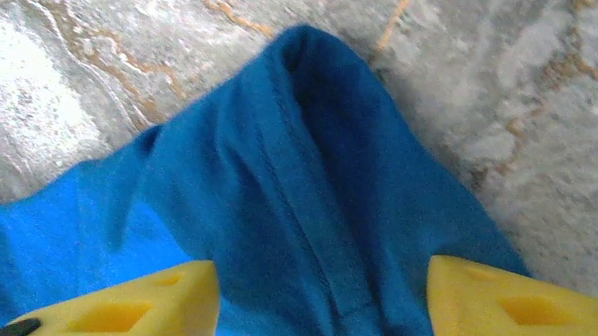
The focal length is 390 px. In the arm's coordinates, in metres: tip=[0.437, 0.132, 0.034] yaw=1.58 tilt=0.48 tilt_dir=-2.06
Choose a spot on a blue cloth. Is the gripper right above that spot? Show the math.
Blue cloth: at (292, 178)
Spot straight below the gripper: (324, 275)
Gap right in the image ≈ -0.009 m
Gap up in the image ≈ 0.023 m
Image right, in the arm's axes = (cos(yaw), sin(yaw)) = (cos(1.58), sin(1.58)) = (-0.009, 1.000)
Image up, in the arm's axes = (-sin(yaw), cos(yaw)) = (-1.000, -0.009)
Move = gap right · image right + gap up · image up = -0.009 · (-0.009, 1.000) + 0.023 · (-1.000, -0.009) = (-0.023, -0.009) m
New position = tip + move = (0.437, 0.132) + (-0.023, -0.009) = (0.414, 0.123) m
Distance to move = √((-0.023)² + (-0.009)²) = 0.025 m
Lined up (within 0.02 m)? 0.025 ≥ 0.02, so no
